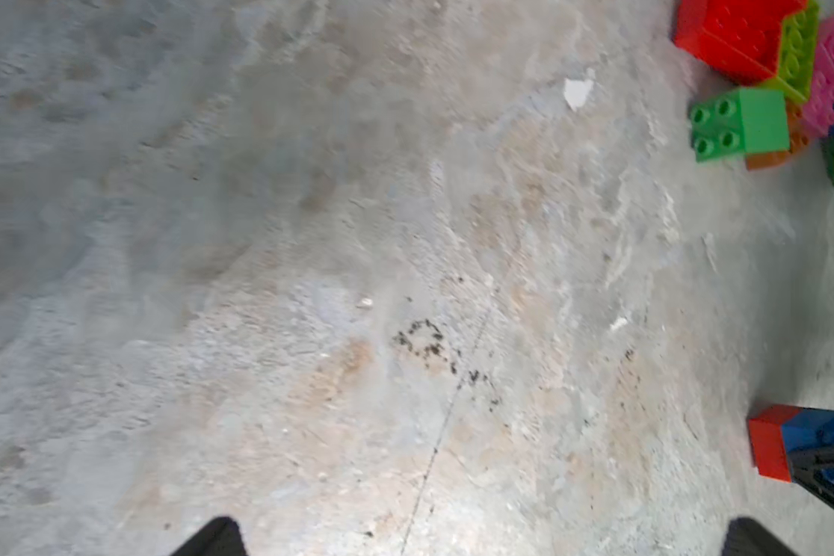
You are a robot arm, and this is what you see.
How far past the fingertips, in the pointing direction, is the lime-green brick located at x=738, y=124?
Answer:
About 20.7 centimetres
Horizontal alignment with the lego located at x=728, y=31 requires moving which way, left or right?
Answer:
Right
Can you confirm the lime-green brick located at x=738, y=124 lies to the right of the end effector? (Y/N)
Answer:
Y
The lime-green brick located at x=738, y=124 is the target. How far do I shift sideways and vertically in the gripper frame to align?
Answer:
Right by 13.8 centimetres, then up by 2.1 centimetres
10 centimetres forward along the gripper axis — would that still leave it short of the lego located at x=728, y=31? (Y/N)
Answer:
Y
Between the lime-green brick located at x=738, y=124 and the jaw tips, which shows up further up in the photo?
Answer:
The lime-green brick located at x=738, y=124
